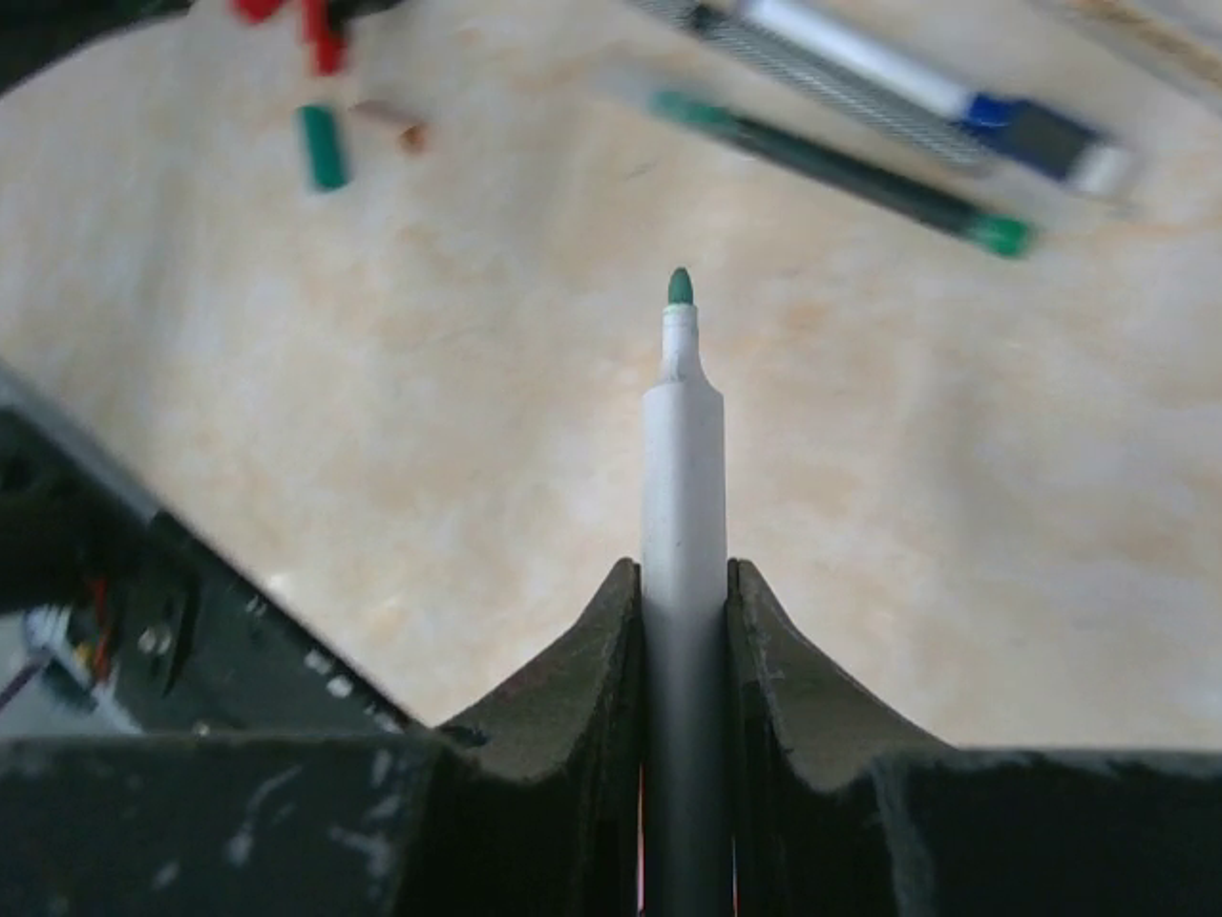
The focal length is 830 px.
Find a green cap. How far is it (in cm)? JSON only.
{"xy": [997, 234], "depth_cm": 20.2}
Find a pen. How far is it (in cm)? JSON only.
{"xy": [1014, 125], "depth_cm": 19.3}
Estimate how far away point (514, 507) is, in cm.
29.5
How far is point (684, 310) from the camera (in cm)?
14.9
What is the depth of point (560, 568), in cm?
28.8
